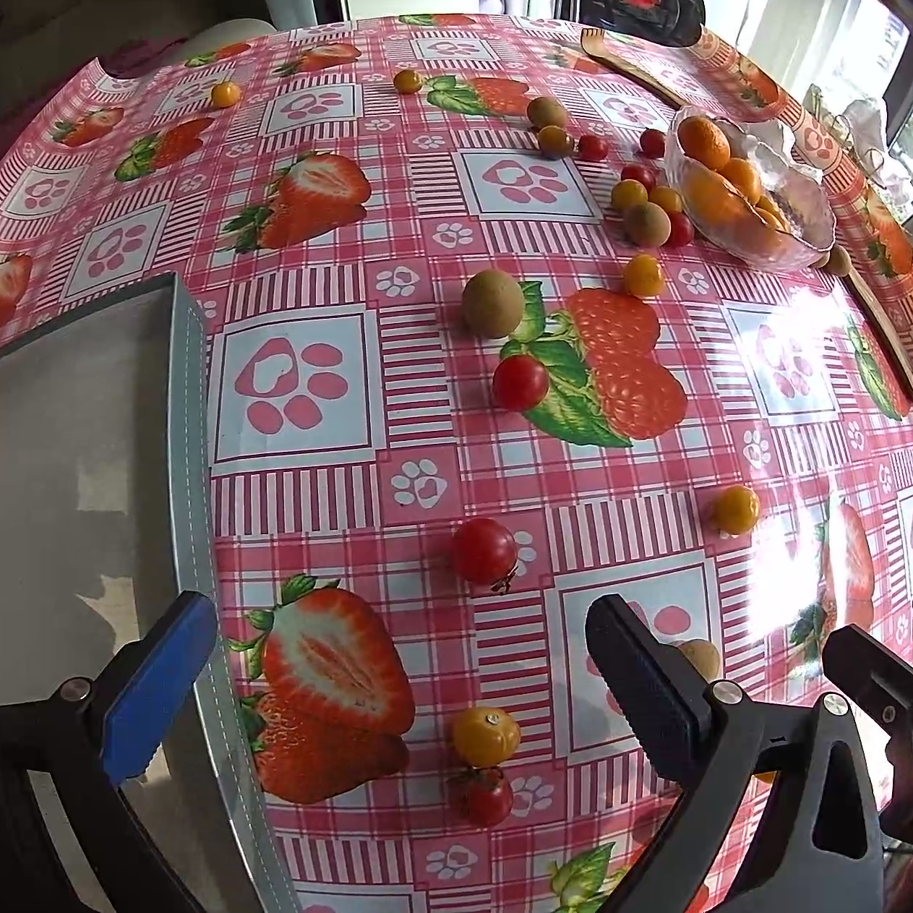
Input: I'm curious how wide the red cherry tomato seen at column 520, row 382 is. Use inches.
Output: 0.8 in
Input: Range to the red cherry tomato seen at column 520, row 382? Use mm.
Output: 154 mm
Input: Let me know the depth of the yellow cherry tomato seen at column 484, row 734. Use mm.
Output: 119 mm
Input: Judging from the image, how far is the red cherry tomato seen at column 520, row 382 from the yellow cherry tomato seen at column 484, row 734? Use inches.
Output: 4.7 in
